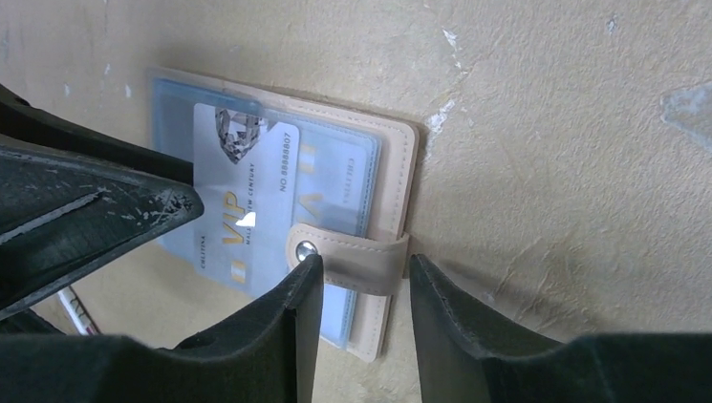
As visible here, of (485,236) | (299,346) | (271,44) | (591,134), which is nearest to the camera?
(299,346)

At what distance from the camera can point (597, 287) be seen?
12.5 cm

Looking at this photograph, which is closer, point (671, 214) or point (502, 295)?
point (671, 214)

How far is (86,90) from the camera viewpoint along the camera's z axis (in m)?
0.265

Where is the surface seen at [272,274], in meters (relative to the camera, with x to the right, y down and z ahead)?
(-0.039, 0.034, 0.194)

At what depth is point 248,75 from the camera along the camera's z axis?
187 mm

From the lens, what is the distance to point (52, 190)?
0.147 meters

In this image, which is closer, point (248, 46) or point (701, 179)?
point (701, 179)

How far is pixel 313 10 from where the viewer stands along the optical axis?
161 millimetres

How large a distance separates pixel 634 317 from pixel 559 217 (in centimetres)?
3.7

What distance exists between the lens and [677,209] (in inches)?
4.32

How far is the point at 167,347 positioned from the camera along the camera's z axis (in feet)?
0.932

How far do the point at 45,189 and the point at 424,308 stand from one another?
0.135 meters

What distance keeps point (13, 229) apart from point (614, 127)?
0.195m

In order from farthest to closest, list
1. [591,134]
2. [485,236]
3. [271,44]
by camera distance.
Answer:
[271,44] > [485,236] > [591,134]

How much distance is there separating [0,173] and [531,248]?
0.582ft

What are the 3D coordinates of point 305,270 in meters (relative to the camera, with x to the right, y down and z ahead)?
(-0.015, 0.021, 0.125)

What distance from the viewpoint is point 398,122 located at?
150 millimetres

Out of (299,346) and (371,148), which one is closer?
(299,346)

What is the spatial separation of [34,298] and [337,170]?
0.117m

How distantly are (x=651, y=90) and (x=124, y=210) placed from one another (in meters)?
0.175

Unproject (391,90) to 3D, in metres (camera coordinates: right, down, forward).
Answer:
(0.013, -0.040, 0.150)

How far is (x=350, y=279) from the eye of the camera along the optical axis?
163 millimetres
